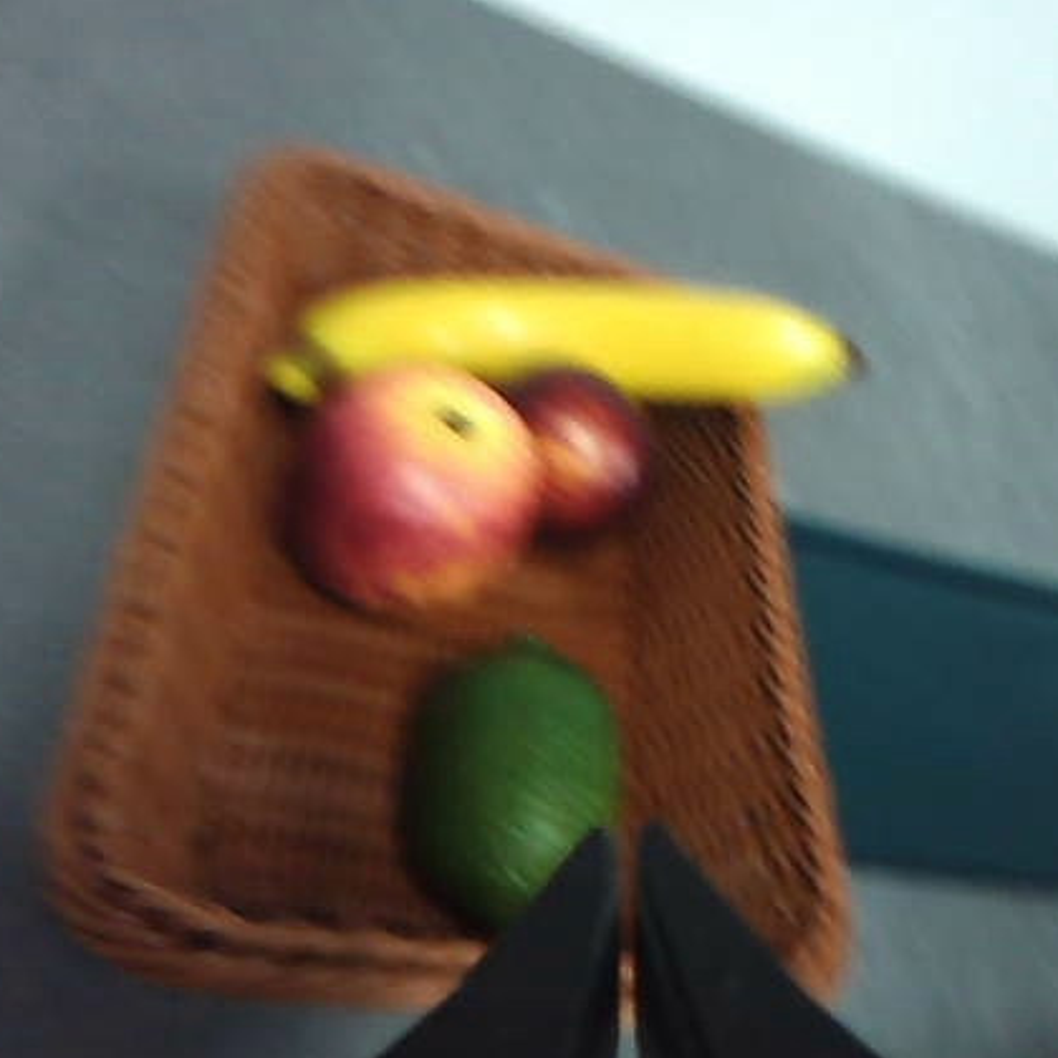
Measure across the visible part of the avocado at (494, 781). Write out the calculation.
True size ≈ 6.7 cm
Endpoints: (412, 862), (595, 684)
Size in the image = √((595 - 412)² + (862 - 684)²) = 255 px
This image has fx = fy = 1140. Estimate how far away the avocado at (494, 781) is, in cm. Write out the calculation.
Distance from the camera = focal length × true size / size in the image = 1140 × 6.7 / 255 = 30.0 cm
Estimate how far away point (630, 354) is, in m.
0.397
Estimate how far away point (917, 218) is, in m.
0.764
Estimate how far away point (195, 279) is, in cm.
41.8
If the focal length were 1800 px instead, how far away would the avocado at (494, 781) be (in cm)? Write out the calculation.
Distance from the camera = focal length × true size / size in the image = 1800 × 6.7 / 255 = 47.3 cm
